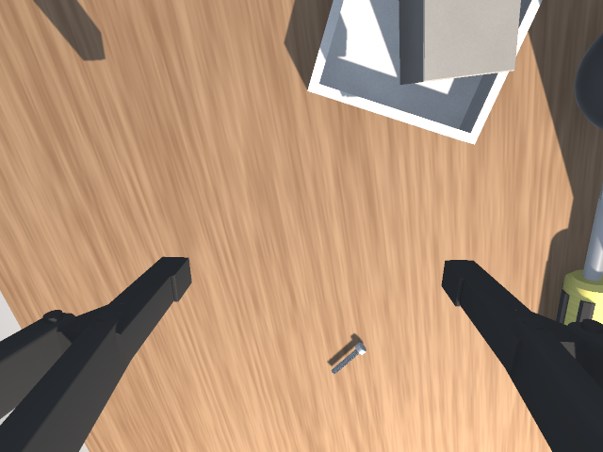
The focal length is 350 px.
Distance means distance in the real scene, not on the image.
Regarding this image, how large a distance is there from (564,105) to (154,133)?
8.77 inches

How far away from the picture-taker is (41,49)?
7.06 inches

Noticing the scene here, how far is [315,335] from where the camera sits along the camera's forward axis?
0.239 metres

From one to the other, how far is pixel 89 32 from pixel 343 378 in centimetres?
26.1

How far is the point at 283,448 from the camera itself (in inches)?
10.95

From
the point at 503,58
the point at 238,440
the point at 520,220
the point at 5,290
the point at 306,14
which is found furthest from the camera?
the point at 238,440

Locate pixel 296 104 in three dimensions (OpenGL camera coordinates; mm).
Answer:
(-3, 65, -187)

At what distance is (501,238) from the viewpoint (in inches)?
8.36

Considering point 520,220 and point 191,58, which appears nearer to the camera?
point 191,58

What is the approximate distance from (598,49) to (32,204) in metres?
0.304

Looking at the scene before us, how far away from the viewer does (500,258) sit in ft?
0.712

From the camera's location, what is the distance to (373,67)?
0.177 metres

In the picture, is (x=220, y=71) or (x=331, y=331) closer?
(x=220, y=71)

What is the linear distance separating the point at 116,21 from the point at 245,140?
85 mm

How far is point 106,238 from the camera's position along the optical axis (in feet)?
0.709

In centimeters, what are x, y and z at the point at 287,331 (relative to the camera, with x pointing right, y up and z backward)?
(-0.9, -7.3, -23.9)

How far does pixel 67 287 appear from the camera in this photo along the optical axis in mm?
229

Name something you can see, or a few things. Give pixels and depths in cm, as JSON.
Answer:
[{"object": "bolt", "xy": [348, 359], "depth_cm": 24.0}, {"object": "tray", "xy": [378, 72], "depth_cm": 17.8}, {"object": "block", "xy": [456, 38], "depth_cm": 13.8}, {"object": "screwdriver", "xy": [587, 282], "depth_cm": 20.2}]
